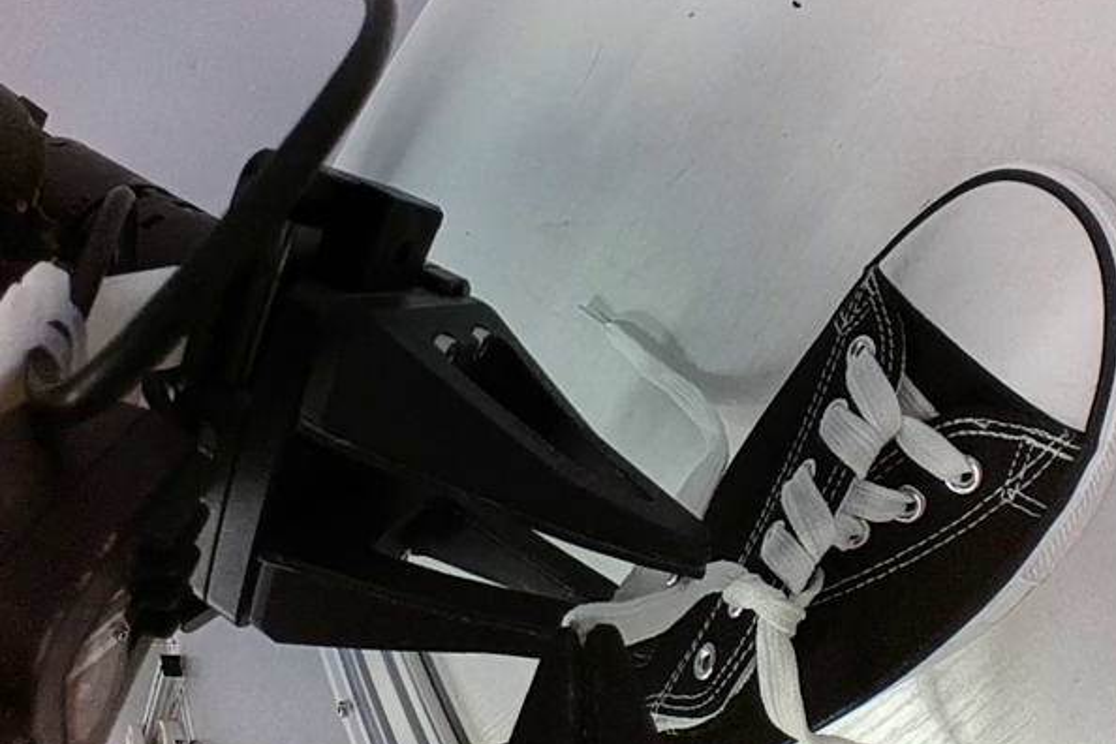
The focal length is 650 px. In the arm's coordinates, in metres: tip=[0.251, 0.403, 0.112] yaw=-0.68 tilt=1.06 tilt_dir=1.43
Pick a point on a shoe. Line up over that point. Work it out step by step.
Shoe: at (929, 461)
Where the gripper would land: (760, 617)
Error right in the picture ≈ 0.036 m
Error up in the picture ≈ 0.032 m
Picture right, in the arm's axes = (cos(yaw), sin(yaw)) = (cos(-0.68), sin(-0.68)) = (0.778, -0.629)
Picture up, in the arm's axes = (-sin(yaw), cos(yaw)) = (0.629, 0.778)
Move = error right × picture right + error up × picture up = 0.036 × (0.778, -0.629) + 0.032 × (0.629, 0.778) = (0.048, 0.002) m
New position = tip + move = (0.251, 0.403) + (0.048, 0.002) = (0.299, 0.405) m
Length of the move = √(0.048² + 0.002²) = 0.048 m
Lined up already (within 0.02 m)? 0.048 ≥ 0.02, so no
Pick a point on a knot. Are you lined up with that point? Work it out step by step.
Knot: at (748, 592)
Where the gripper would land: (760, 617)
Error right in the picture ≈ -0.001 m
Error up in the picture ≈ 0.006 m
Picture right, in the arm's axes = (cos(yaw), sin(yaw)) = (cos(-0.68), sin(-0.68)) = (0.778, -0.629)
Picture up, in the arm's axes = (-sin(yaw), cos(yaw)) = (0.629, 0.778)
Move = error right × picture right + error up × picture up = -0.001 × (0.778, -0.629) + 0.006 × (0.629, 0.778) = (0.003, 0.005) m
New position = tip + move = (0.251, 0.403) + (0.003, 0.005) = (0.254, 0.408) m
Length of the move = √(0.003² + 0.005²) = 0.006 m
Lined up (within 0.02 m)? 0.006 < 0.02, so yes
